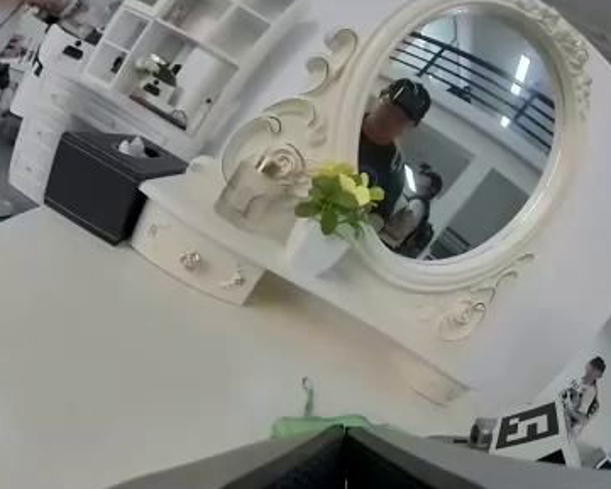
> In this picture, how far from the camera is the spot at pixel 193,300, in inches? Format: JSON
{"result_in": 12.1}
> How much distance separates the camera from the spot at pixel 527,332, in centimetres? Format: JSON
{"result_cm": 52.7}
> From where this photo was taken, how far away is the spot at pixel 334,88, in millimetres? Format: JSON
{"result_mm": 372}
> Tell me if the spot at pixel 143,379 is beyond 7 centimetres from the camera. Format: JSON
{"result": true}
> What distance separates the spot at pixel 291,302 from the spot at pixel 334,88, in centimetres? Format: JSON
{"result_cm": 36.4}
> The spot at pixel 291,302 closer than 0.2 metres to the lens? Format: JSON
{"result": false}
